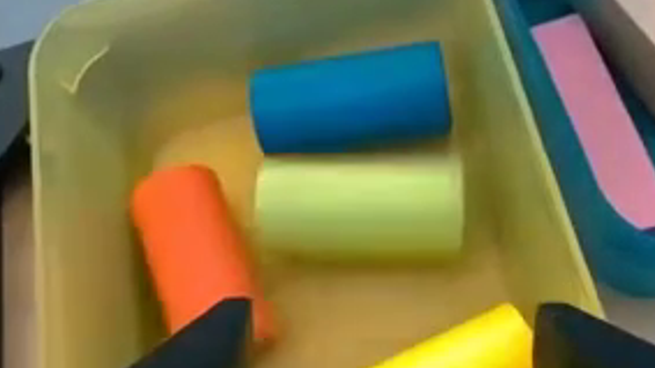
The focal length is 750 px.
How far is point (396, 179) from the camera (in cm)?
21.9
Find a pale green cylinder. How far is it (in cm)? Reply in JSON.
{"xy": [371, 209], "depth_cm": 21.8}
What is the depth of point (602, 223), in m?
0.18
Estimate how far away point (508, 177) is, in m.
0.20
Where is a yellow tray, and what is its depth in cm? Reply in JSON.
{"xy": [149, 56], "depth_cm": 24.2}
